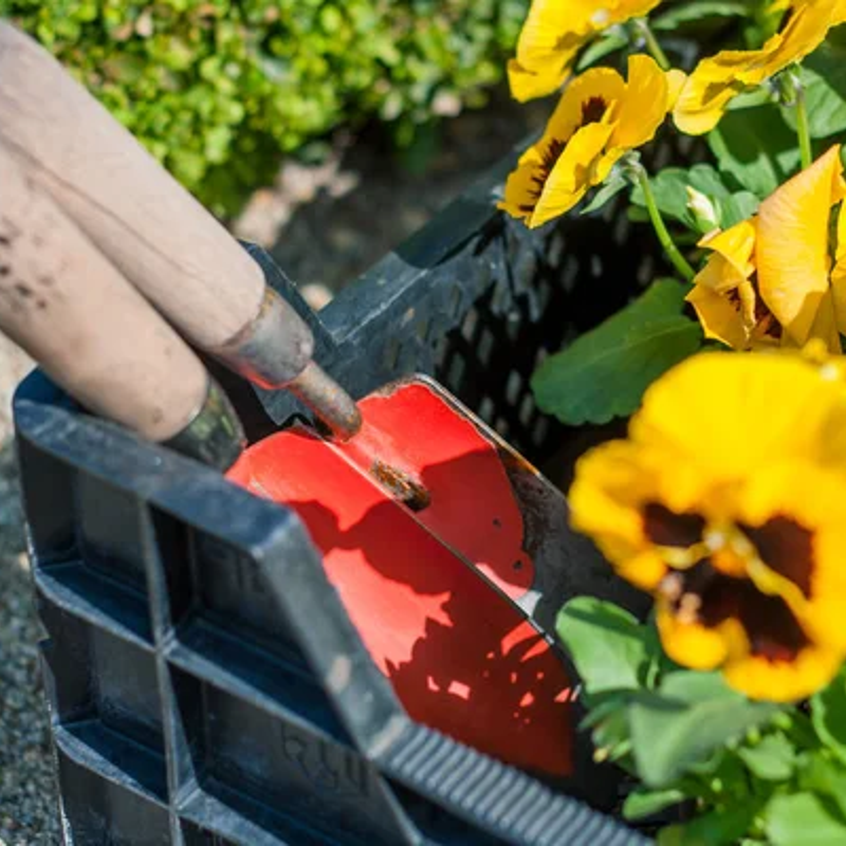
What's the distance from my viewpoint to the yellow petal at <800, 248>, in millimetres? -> 614mm.
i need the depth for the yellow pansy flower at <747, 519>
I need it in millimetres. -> 531mm.
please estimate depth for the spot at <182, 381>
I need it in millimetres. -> 564mm.
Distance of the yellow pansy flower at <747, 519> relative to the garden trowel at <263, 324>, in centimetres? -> 12.6cm.
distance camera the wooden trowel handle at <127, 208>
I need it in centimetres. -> 54.6cm.
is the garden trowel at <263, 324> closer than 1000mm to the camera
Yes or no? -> Yes.
